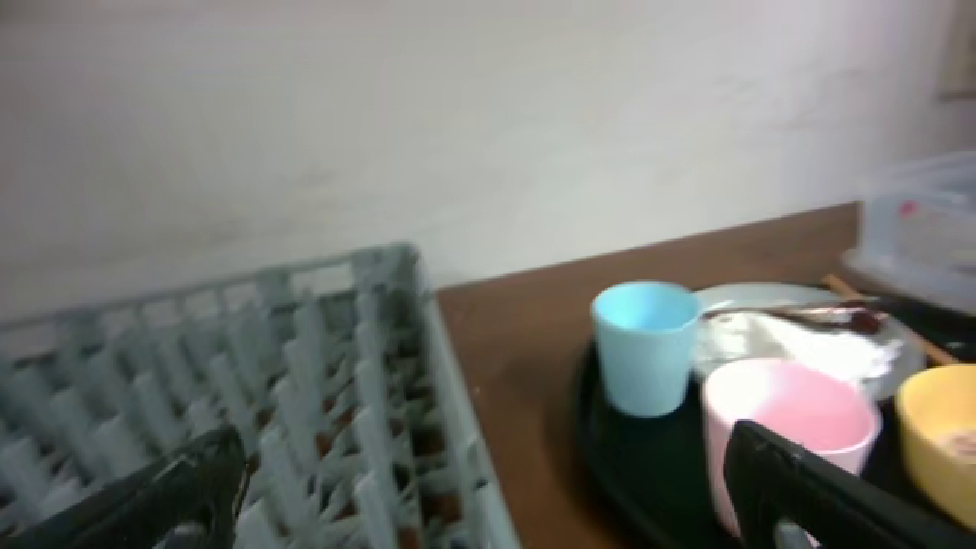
Is the dishwasher rack at 305,398 positioned to the left or right of the gripper in this frame? Answer: Left
Along the tool's pointing axis, how far past the tip is the dishwasher rack at 305,398, in millimeters? No need to be exact. Answer: 234 mm
Need the left-right offset of the light-blue cup at 645,349 wrt the fingertips. Give it in millimeters. No need to be exact. Answer: 107 mm to the right
What's the forward offset of the light-blue cup at 645,349 from the fingertips along the tool axis, in millimeters? No need to be exact. Answer: 211 mm
